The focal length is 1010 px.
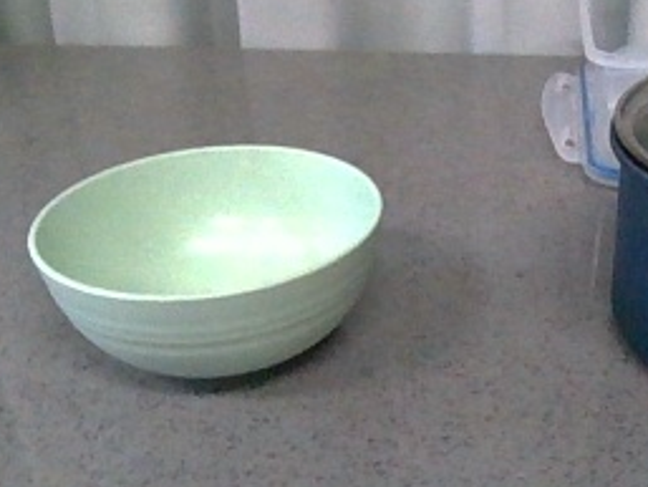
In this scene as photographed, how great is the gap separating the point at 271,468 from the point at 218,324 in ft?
0.174

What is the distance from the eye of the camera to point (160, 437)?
373mm

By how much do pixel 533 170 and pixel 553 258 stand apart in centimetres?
10.6

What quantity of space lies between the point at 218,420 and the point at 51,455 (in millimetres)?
58

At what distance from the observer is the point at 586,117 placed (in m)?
0.593

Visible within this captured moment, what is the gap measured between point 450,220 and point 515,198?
45mm

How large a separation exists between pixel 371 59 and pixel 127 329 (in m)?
0.447

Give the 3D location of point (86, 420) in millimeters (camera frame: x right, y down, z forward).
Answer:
(-87, 66, 387)

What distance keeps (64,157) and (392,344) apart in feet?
0.965

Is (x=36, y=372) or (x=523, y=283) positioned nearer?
(x=36, y=372)

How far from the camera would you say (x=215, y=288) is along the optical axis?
45.4 centimetres

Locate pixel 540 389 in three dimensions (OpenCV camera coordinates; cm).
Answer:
(8.3, 5.6, 37.7)

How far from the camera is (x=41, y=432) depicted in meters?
0.382

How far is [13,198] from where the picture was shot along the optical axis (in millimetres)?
579

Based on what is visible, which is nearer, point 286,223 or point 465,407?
point 465,407

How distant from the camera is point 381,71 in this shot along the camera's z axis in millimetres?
736

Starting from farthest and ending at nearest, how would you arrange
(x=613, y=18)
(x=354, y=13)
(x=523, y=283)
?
(x=354, y=13) > (x=613, y=18) > (x=523, y=283)

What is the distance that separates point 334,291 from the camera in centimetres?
37.9

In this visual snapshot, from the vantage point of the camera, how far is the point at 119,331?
368mm

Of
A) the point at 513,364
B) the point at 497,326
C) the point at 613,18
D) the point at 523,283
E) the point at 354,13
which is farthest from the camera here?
the point at 354,13

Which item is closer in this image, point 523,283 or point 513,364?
point 513,364

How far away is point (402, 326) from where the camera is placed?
42.6cm

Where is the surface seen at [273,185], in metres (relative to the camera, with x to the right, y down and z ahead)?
(-0.021, -0.026, 0.464)
